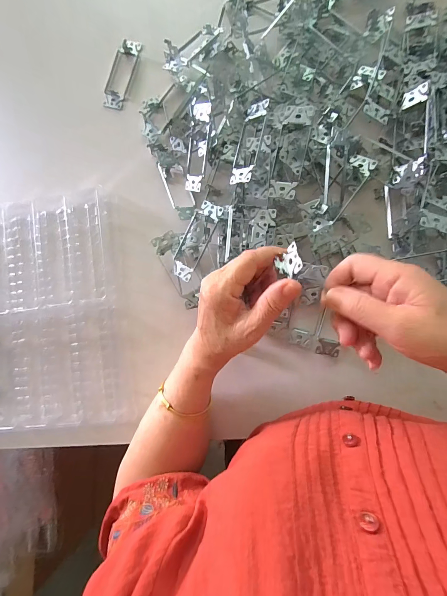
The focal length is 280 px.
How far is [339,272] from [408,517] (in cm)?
18.7

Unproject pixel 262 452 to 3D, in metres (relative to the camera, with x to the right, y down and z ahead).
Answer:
(0.036, 0.142, 0.263)

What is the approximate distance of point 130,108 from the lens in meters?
0.436

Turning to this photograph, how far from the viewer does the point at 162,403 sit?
1.100 ft

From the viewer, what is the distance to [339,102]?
355 mm

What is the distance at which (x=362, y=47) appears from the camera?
36.7cm

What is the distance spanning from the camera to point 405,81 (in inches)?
13.76

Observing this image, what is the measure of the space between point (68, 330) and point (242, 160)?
352 millimetres

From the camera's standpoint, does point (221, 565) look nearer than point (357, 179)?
Yes

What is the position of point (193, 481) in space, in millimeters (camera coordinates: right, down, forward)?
(-35, 213, 332)

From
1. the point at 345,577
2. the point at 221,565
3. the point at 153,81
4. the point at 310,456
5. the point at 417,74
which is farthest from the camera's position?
the point at 153,81

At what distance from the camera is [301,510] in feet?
0.699

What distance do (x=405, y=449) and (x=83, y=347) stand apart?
0.408 m

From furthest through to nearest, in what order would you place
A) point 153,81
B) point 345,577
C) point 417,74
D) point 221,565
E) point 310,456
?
1. point 153,81
2. point 417,74
3. point 310,456
4. point 221,565
5. point 345,577

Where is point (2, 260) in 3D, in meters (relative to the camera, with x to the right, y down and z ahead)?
(-0.349, -0.059, 0.450)

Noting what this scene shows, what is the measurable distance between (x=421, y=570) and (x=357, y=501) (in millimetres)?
47

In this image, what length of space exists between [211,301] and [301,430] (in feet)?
0.502

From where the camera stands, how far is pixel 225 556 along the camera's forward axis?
0.204 meters

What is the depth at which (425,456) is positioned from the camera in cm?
21.5

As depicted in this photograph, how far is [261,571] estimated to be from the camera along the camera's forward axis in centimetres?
18.6

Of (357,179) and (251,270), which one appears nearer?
(251,270)

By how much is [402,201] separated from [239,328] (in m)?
0.280

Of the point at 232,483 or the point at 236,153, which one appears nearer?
the point at 232,483
